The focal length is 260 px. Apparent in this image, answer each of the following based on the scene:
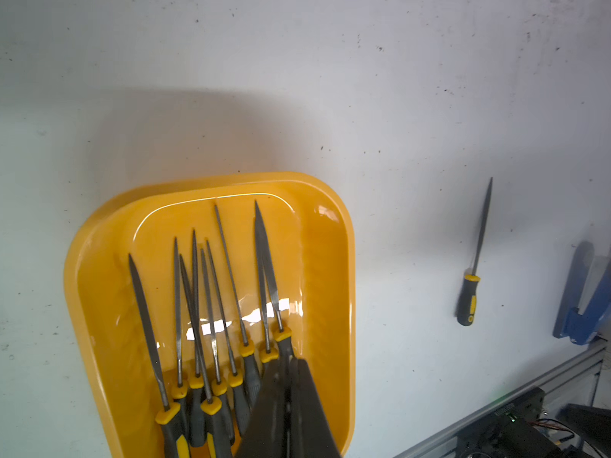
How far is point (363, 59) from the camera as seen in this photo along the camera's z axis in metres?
0.227

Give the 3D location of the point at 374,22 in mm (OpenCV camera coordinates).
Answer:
(60, -168, 224)

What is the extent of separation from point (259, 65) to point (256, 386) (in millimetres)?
252

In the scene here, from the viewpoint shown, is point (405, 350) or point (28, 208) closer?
point (28, 208)

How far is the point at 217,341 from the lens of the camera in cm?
22.4

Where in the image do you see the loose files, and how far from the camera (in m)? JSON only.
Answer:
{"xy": [207, 316], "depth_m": 0.216}

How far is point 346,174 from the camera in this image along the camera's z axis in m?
0.244

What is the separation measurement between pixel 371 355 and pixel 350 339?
0.132 meters

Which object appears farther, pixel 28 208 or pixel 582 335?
pixel 582 335

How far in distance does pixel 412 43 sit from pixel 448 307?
0.288 m

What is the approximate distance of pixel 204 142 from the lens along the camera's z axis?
0.624 ft

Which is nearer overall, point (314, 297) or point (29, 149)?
point (29, 149)

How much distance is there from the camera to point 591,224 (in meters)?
0.443

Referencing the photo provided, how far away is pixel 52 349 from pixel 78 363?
0.021m

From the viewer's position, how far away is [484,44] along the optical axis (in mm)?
277

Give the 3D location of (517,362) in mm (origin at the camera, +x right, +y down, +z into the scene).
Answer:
(350, 206, 447)

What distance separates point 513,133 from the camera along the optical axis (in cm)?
32.3

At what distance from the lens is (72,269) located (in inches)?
4.68
